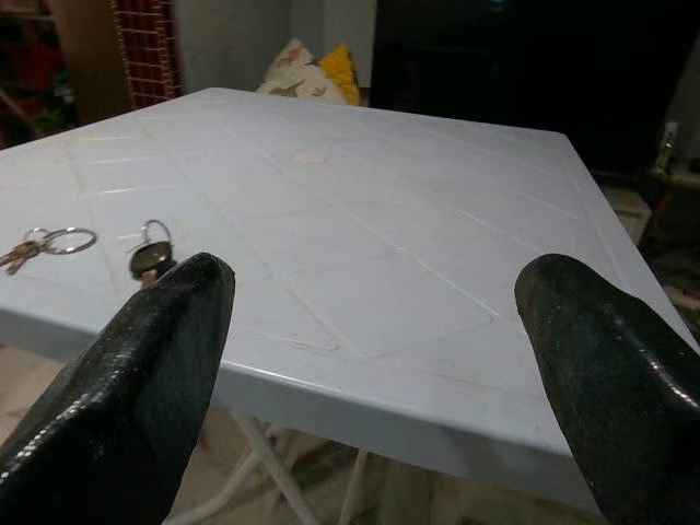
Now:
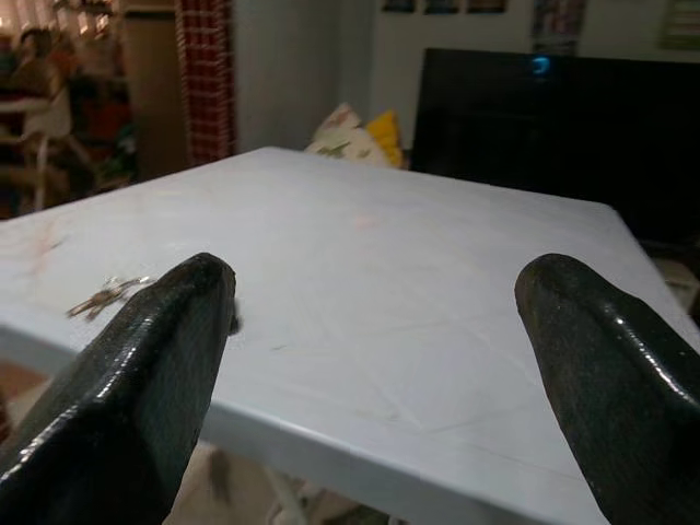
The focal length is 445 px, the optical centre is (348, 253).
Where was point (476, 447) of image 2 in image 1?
[418, 372]
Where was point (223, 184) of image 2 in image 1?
[164, 128]
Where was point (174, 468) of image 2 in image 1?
on the gripper
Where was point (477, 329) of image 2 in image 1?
[425, 259]
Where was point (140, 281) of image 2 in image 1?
[67, 231]
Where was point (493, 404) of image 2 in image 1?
[438, 329]
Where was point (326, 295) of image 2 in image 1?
[271, 235]
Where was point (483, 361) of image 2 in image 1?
[430, 290]
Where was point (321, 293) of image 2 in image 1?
[265, 233]
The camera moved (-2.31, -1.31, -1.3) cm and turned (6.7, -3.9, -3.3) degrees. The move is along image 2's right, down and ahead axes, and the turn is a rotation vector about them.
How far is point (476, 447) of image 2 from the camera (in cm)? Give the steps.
Match in image 1: (418, 372)
Lens distortion: small
Without the rotation = (418, 372) rotated by (-6.7, 3.9, 3.3) degrees = (444, 437)
Shift in x = 444 - 476 = -32 px
Pixels from centre = 444 - 348 = 96 px
Depth = (focal length × move right - pixels from centre × move ahead) / shift = (445 × (-2.31) - 96 × (-1.3)) / (-32) = (-1027.95 - (-124.8)) / (-32) = -903.15 / (-32) = 28.2 cm
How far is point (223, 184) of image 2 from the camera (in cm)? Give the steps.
Match in image 1: (164, 128)
Lens distortion: small
Without the rotation = (164, 128) rotated by (-6.7, 3.9, 3.3) degrees = (208, 176)
Shift in x = 208 - 223 = -15 px
Pixels from centre = 208 - 348 = -140 px
Depth = (focal length × move right - pixels from centre × move ahead) / shift = (445 × (-2.31) - (-140) × (-1.3)) / (-15) = (-1027.95 - 182) / (-15) = -1209.95 / (-15) = 80.7 cm
